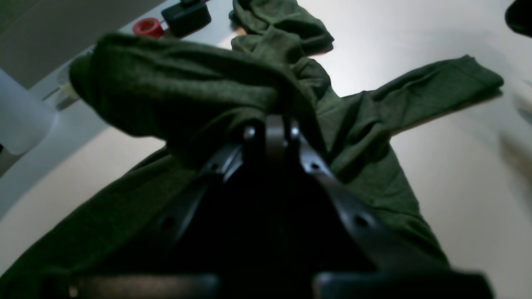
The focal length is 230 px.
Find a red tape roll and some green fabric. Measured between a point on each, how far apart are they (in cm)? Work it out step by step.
Red tape roll: pixel (146, 27), depth ≈ 35.8 cm
Green fabric: pixel (174, 90), depth ≈ 11.5 cm
Offset in the image plane ≈ 22.4 cm
Depth offset = 35.8 − 11.5 = 24.3 cm
Distance = √(offset in the image plane² + depth offset²) = √(22.4² + 24.3²) = 33.0 cm
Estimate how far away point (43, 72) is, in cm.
34.9
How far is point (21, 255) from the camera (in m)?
0.204
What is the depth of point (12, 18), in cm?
29.8
